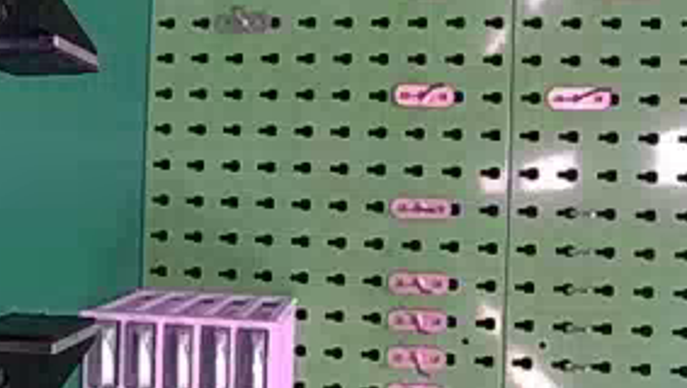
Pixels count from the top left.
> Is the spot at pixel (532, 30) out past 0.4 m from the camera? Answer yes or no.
Yes
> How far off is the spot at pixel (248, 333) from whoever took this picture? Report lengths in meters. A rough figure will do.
0.57
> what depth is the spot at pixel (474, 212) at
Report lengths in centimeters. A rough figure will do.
70
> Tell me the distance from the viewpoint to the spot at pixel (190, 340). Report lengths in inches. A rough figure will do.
22
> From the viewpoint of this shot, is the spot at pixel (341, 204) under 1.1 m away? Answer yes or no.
Yes
